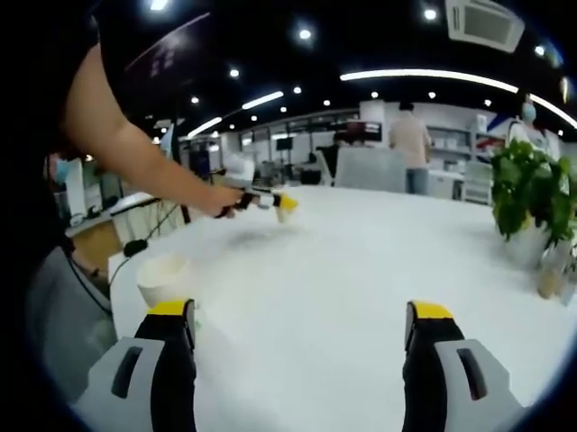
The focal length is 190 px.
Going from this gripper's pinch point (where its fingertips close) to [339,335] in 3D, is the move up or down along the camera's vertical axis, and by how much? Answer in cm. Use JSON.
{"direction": "down", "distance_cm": 9.2}

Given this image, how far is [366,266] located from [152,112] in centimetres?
550.9

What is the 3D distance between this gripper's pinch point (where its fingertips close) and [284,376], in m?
0.118

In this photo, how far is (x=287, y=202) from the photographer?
454 mm

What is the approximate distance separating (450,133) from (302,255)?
521.9cm

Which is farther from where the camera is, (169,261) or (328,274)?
(328,274)

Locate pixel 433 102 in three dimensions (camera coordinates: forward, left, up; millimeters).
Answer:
(3312, -3516, 3029)

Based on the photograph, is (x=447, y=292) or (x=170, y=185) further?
(x=170, y=185)

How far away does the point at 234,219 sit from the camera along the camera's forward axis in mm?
690

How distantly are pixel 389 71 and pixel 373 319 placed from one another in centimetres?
373.9

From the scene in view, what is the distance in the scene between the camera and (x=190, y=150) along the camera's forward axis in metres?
5.157

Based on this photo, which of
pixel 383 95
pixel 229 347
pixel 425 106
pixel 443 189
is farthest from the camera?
pixel 383 95

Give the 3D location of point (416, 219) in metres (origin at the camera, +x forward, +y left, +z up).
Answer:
(0.568, -0.407, -0.002)

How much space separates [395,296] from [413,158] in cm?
209.0

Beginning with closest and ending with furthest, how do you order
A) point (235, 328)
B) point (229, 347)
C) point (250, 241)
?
point (229, 347) → point (235, 328) → point (250, 241)

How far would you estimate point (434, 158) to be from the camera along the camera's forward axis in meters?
3.691

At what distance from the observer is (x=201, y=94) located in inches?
132.31

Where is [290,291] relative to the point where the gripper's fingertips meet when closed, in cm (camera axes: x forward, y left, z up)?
(17.1, 2.2, -6.4)

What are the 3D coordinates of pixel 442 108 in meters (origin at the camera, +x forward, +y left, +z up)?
(3.210, -3.704, 2.831)

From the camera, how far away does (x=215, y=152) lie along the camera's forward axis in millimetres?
5394

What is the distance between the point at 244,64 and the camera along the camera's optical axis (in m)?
2.515

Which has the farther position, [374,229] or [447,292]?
[374,229]

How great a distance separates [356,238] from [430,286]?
240 millimetres

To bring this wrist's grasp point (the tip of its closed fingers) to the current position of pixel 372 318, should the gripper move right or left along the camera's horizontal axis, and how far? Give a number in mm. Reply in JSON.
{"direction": "right", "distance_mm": 92}

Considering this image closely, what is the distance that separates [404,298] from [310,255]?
21.8 centimetres

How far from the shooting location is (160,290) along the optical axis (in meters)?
0.144

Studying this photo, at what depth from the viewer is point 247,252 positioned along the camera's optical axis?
0.433 m
